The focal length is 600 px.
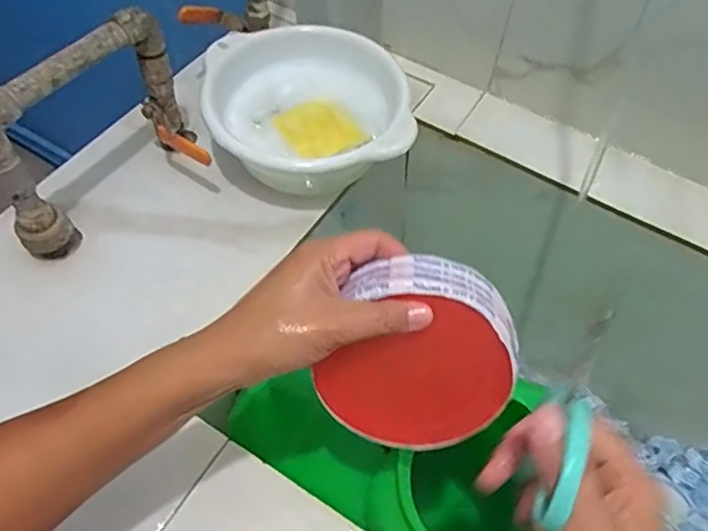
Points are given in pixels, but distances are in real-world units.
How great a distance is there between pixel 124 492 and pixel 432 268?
30.7cm

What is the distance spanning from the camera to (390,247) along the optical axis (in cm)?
34.2

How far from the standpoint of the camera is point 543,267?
2.415 feet

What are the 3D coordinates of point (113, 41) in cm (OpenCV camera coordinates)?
(-20.3, -19.0, 50.5)

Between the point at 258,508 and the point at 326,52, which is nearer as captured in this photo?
the point at 258,508

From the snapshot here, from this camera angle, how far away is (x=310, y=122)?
0.611m

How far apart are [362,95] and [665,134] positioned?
0.326m

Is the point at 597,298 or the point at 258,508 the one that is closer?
the point at 258,508

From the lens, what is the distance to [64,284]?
57.2 centimetres

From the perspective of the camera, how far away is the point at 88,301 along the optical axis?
580 millimetres

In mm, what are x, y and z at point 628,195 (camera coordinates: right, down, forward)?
(299, -76, 650)

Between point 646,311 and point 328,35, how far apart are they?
49.3cm

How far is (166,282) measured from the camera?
594mm

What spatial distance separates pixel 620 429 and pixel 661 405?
7.4cm

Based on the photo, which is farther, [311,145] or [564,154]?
[564,154]

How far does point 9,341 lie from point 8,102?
23.5cm

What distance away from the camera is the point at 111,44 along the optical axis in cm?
50.6

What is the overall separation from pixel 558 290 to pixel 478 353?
45.3 centimetres

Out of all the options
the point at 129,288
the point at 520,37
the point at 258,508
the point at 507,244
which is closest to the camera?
the point at 258,508

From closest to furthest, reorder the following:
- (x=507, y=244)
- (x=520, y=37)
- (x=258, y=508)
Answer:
1. (x=258, y=508)
2. (x=520, y=37)
3. (x=507, y=244)

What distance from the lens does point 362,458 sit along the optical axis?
48.0 cm

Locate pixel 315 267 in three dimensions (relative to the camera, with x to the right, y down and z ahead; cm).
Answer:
(-2.1, 0.1, 32.5)

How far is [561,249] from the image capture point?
0.711 m
